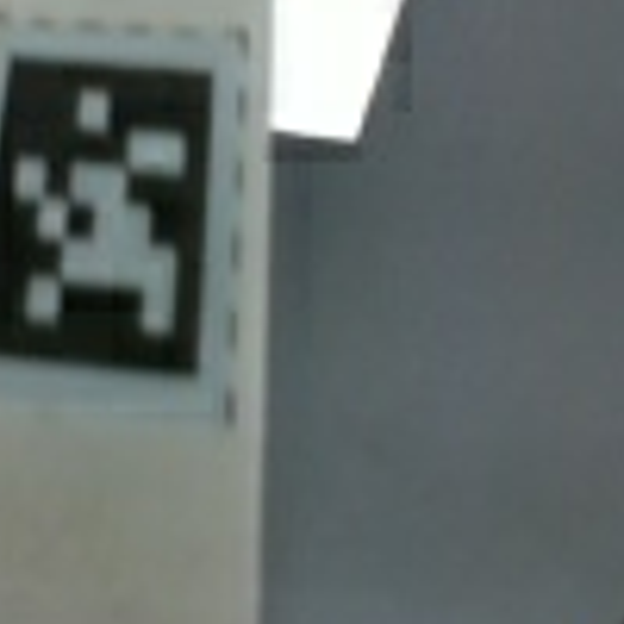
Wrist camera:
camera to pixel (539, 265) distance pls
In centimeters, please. 24.9 cm.
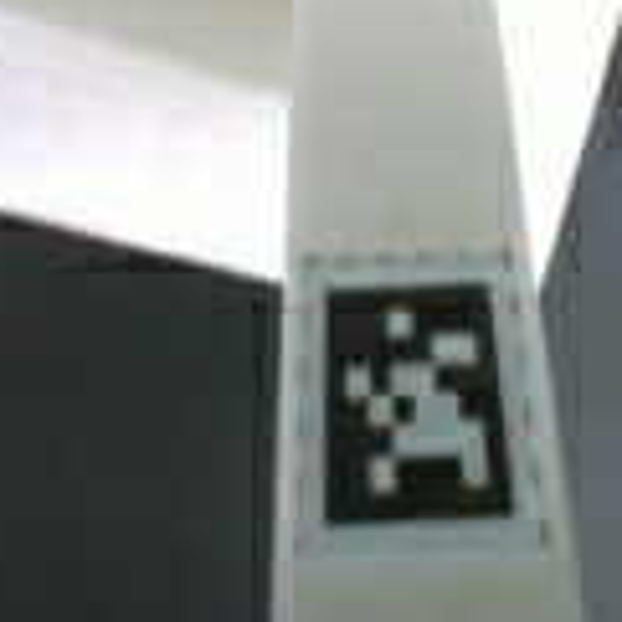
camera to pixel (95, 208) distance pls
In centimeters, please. 17.1 cm.
